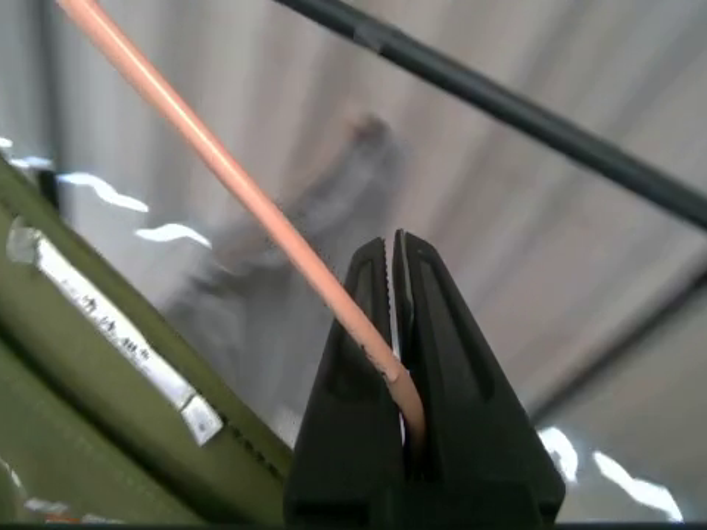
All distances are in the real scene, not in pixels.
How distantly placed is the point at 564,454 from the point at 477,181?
1032mm

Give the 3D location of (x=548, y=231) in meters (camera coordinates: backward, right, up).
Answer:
(-1.112, 0.456, 0.078)

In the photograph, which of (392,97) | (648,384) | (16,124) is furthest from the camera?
(16,124)

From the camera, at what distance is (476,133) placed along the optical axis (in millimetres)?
1025

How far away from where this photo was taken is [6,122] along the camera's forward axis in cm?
156.1

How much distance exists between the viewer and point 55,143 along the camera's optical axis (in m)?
1.54

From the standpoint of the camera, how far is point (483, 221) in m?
1.16

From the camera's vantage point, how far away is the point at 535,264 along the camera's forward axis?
3.868 ft

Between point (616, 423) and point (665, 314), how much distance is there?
17.88 inches

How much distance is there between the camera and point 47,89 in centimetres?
140.6

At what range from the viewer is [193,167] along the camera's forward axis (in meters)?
1.49

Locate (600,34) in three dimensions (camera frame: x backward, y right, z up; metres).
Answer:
(-0.830, 0.433, 0.405)

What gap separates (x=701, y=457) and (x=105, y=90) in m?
2.04

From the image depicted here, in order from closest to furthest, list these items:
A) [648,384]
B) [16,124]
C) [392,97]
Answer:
[392,97] < [648,384] < [16,124]

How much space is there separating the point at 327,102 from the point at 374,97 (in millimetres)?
120

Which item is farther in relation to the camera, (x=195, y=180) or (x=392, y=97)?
(x=195, y=180)

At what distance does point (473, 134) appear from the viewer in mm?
1030

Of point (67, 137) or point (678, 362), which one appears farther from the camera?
point (67, 137)

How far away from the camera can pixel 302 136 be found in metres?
1.20

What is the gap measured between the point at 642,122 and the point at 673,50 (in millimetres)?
130

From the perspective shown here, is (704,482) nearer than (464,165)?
No

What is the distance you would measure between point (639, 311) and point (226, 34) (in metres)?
1.20

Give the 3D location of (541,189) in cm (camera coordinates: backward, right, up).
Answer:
(-105.5, 41.6, 16.8)
